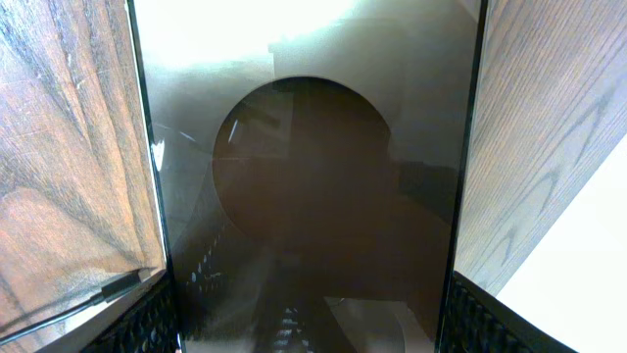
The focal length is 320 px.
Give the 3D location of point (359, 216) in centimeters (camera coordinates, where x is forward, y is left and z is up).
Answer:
(8.5, -1.2, -1.0)

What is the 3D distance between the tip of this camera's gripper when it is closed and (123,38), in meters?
0.131

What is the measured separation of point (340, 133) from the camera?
0.258 ft

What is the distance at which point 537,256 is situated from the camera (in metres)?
0.534

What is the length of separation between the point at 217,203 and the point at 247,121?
0.024 m

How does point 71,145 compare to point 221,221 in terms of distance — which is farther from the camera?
point 71,145

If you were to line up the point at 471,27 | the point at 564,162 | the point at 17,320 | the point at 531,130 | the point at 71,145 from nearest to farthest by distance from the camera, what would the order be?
the point at 471,27 < the point at 71,145 < the point at 17,320 < the point at 531,130 < the point at 564,162

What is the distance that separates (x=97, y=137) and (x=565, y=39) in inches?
12.72

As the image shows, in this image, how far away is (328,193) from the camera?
84 mm

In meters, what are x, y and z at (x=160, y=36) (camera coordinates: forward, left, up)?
(0.072, 0.036, 0.032)

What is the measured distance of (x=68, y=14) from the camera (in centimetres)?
12.4

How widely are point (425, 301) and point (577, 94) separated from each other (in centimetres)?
31.4

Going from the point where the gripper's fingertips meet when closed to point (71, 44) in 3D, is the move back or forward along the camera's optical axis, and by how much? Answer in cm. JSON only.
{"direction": "forward", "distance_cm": 3.5}

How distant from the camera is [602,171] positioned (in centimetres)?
42.3

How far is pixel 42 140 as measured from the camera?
0.490ft

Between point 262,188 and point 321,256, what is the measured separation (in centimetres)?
2.5

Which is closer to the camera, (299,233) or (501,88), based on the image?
(299,233)

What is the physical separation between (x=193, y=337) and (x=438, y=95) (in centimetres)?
9.6

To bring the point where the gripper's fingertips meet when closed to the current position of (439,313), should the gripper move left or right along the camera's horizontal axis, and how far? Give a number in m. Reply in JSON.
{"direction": "right", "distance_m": 0.037}

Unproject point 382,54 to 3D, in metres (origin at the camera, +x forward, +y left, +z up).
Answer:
(0.073, -0.015, 0.028)

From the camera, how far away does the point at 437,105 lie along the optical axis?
0.249ft

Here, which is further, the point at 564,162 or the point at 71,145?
the point at 564,162

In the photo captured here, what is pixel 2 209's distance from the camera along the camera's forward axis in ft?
0.533

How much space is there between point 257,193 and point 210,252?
0.074 ft

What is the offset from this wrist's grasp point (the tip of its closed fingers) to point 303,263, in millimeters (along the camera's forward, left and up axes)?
(-6, 3, 9)

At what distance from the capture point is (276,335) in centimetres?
9.7

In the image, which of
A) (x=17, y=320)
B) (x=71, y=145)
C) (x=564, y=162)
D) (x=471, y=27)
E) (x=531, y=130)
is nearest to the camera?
(x=471, y=27)
